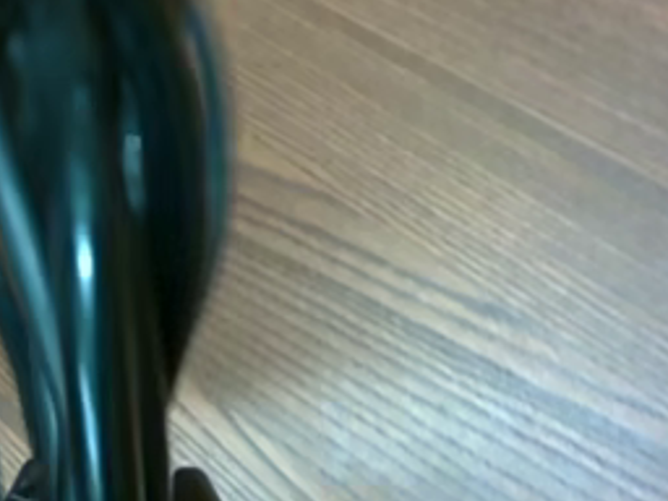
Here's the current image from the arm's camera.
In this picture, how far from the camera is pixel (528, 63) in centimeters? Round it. 47
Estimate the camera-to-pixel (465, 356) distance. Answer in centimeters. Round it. 43
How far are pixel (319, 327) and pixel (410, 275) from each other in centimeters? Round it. 5
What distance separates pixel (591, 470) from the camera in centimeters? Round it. 41
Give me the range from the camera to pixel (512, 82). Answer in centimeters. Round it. 47
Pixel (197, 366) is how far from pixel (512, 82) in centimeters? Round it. 22
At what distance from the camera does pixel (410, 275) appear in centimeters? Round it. 44
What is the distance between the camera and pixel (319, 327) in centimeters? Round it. 44
